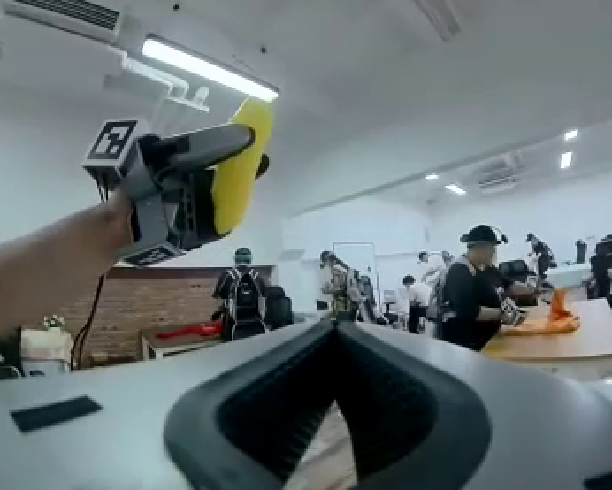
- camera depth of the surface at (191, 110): 2.07m
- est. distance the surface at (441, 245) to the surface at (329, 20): 5.60m
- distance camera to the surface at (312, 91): 2.61m
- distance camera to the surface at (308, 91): 2.58m
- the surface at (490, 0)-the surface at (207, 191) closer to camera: the surface at (207, 191)
